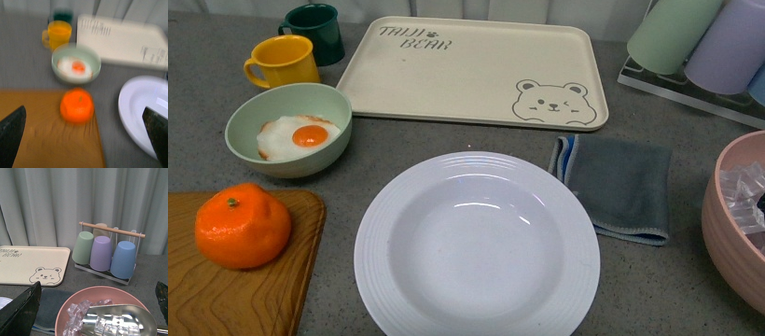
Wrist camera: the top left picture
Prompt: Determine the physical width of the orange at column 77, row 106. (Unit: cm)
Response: approximately 7.1 centimeters

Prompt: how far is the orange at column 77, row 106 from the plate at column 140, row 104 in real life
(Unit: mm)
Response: approximately 199 millimeters

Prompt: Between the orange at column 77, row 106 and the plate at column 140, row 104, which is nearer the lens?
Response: the orange

